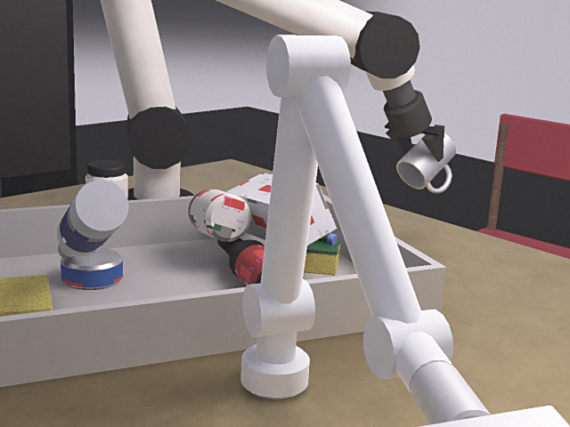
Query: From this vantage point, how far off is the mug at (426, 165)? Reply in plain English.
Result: The depth is 1511 millimetres.
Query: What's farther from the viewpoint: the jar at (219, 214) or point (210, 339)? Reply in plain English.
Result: That would be the jar at (219, 214).
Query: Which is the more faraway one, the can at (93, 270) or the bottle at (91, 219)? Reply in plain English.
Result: The can is the farther one.
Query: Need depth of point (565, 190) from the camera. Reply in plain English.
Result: Approximately 5147 millimetres.
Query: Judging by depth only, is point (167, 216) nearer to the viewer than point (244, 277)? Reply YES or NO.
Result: NO
